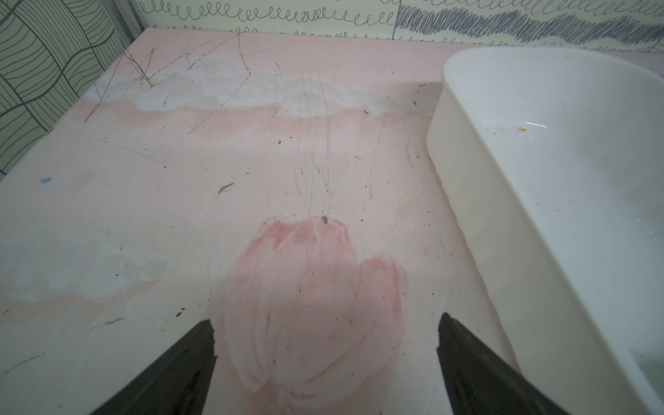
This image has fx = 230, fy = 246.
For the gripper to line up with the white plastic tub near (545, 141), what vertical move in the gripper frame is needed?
In the eye-in-hand camera, the up/down gap between the gripper's aim and the white plastic tub is 0.036 metres up.

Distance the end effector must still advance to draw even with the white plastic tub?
Only counting the approach direction, the white plastic tub is forward of the fingertip plane by 0.158 metres.

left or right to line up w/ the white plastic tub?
From the hand's current position, the white plastic tub is to the right.

